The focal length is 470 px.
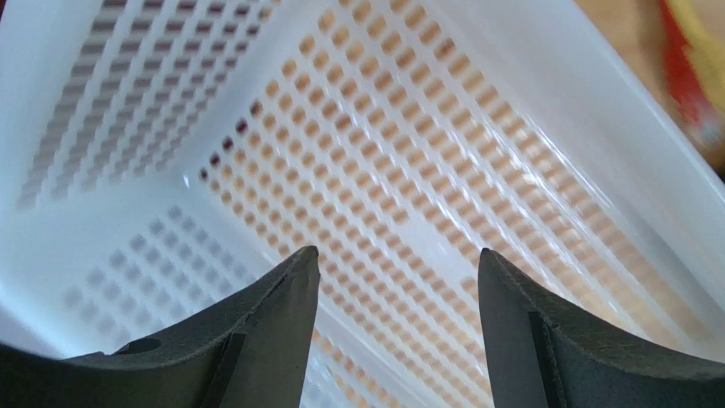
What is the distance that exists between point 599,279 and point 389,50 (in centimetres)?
16.2

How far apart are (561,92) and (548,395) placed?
0.158 metres

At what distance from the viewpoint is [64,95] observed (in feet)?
0.593

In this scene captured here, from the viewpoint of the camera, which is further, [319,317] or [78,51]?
[319,317]

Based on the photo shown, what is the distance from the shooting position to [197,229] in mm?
293

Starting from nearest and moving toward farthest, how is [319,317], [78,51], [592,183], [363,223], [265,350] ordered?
[265,350]
[78,51]
[592,183]
[363,223]
[319,317]

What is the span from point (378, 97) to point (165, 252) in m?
0.153

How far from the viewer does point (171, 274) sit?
0.274m

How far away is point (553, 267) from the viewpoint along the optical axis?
24.6cm

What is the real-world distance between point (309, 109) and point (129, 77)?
8.7 cm

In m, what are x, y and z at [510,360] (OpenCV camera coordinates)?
(0.034, 0.036, 0.105)

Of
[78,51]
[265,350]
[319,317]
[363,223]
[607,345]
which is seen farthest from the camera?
[319,317]

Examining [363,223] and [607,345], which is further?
[363,223]

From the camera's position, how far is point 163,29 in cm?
18.3

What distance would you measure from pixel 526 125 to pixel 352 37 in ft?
0.303

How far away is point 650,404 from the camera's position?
0.046 metres

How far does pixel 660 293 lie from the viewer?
9.11 inches

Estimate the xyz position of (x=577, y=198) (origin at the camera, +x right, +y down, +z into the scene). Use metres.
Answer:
(0.107, -0.003, 0.223)

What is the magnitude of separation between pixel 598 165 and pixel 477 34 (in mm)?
83

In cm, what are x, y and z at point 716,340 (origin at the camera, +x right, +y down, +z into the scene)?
(19.0, 7.3, 23.3)

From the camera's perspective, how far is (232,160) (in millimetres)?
285

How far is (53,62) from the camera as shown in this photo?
0.539 feet

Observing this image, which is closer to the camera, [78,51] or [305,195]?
[78,51]
